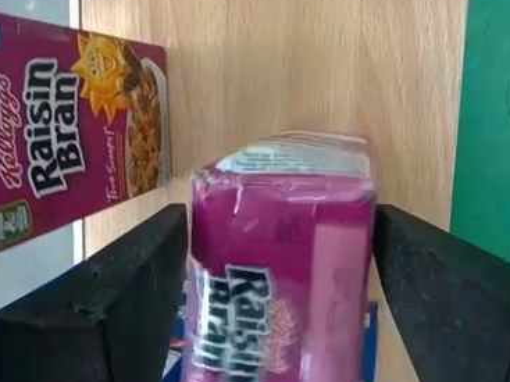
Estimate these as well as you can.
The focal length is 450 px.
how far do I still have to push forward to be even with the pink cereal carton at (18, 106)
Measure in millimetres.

The forward offset of the pink cereal carton at (18, 106) from the gripper's fingertips along the gripper's axis is 43 millimetres.

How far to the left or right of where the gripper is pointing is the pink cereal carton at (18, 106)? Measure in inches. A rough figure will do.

Measured left/right from the fingertips, the pink cereal carton at (18, 106) sits 3 inches to the left.

